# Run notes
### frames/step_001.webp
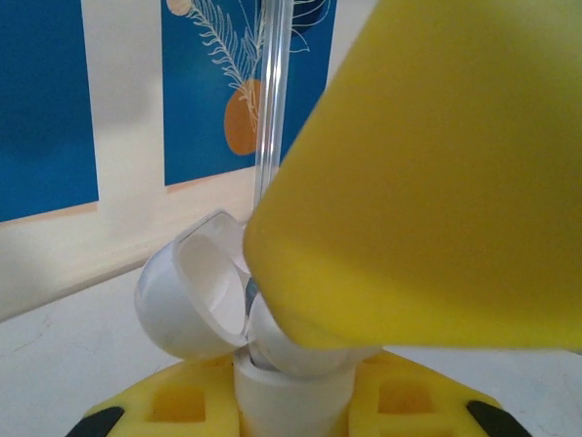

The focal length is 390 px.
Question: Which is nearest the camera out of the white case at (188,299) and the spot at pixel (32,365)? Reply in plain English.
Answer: The white case at (188,299) is in front.

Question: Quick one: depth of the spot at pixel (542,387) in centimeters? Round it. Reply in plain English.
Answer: 50 cm or so.

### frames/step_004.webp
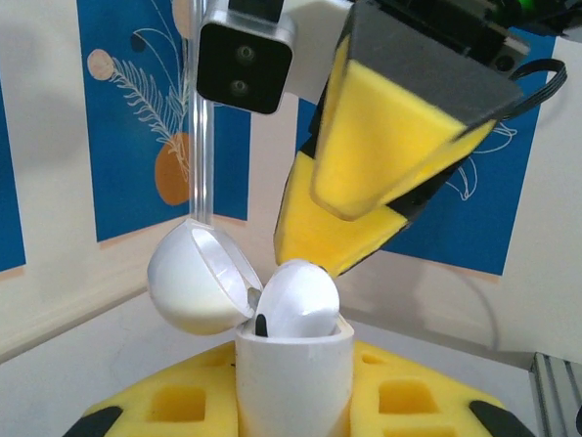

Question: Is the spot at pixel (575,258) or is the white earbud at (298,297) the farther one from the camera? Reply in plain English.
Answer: The spot at pixel (575,258) is deeper.

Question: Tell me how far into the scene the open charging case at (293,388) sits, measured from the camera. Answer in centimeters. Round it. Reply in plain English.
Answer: Depth: 6 cm.

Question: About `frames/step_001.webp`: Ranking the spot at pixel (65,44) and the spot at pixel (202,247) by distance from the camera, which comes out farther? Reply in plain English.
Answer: Farther: the spot at pixel (65,44)

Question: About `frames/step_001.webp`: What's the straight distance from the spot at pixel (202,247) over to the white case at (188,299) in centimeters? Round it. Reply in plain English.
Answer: Around 2 cm.

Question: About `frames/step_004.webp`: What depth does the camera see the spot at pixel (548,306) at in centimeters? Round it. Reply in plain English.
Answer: Around 64 cm.

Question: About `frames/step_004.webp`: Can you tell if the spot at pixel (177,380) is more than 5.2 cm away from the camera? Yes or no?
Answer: yes

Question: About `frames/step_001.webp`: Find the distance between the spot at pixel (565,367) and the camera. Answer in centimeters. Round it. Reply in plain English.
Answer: About 54 cm from the camera.

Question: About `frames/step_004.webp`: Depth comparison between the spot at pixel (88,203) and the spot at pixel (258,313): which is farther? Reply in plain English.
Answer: The spot at pixel (88,203).

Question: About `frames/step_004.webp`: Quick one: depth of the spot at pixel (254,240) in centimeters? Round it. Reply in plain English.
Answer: That's 90 cm.

